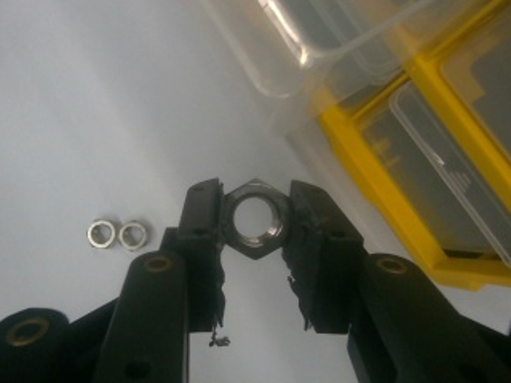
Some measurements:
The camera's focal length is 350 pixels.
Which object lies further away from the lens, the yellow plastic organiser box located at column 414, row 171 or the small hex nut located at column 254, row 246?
The more distant is the yellow plastic organiser box.
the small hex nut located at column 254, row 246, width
It measures about 1.9 centimetres.
